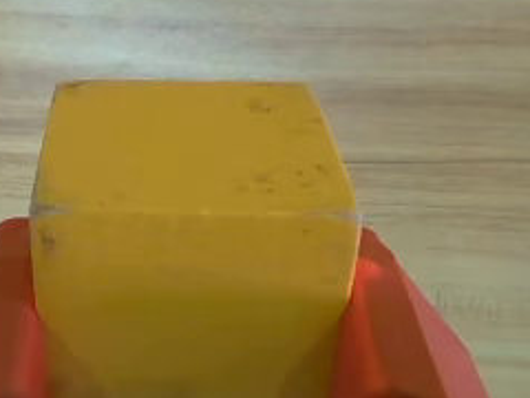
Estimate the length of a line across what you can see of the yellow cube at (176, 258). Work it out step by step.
Actual size ≈ 4.3 cm
Edge pixels: (34, 258), (354, 258)
Apparent size = 354 - 34 = 320 px
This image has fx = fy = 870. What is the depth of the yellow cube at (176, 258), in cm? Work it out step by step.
Depth = focal length * actual size / apparent size = 870 * 4.3 / 320 = 11.7 cm
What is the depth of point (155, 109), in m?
0.13
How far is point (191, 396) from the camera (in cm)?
12.7
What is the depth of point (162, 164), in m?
0.12
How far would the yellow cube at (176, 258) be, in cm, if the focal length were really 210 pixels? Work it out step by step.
Depth = focal length * actual size / apparent size = 210 * 4.3 / 320 = 2.8 cm
